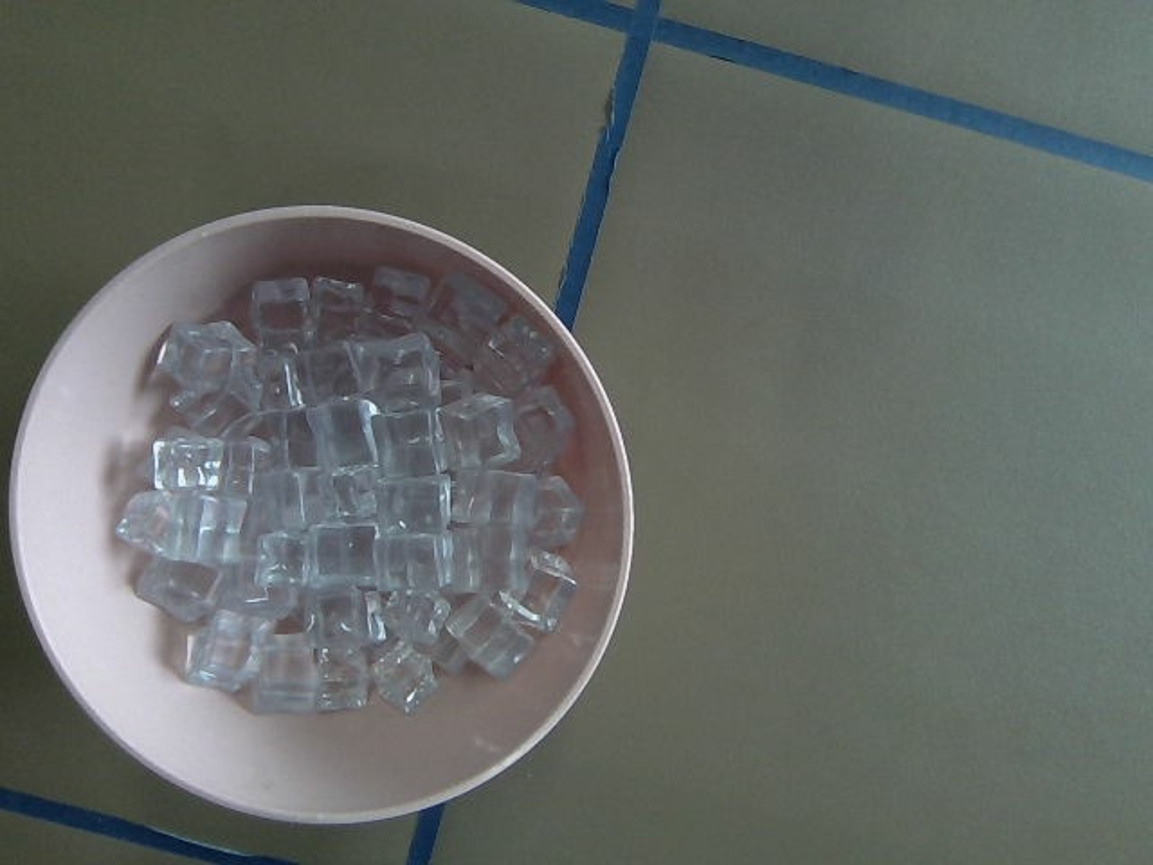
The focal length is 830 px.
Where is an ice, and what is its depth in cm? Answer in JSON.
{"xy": [474, 422], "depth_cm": 30.3}
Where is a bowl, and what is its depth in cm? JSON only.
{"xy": [370, 764], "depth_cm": 30.6}
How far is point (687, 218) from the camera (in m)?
0.357
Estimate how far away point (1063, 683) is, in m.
0.373
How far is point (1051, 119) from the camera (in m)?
0.354
